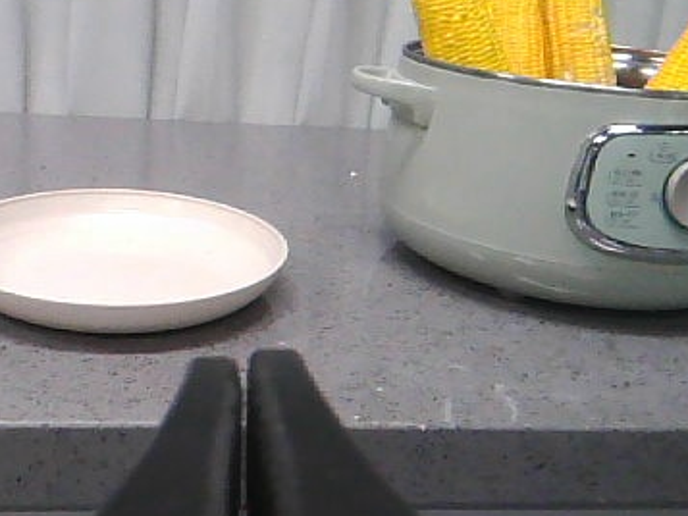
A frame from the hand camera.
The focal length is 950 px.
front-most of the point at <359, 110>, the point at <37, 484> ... the point at <37, 484>
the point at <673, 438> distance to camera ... 46.1 cm
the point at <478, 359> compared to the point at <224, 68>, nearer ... the point at <478, 359>
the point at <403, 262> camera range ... 62.7 cm
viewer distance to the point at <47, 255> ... 55.3 cm
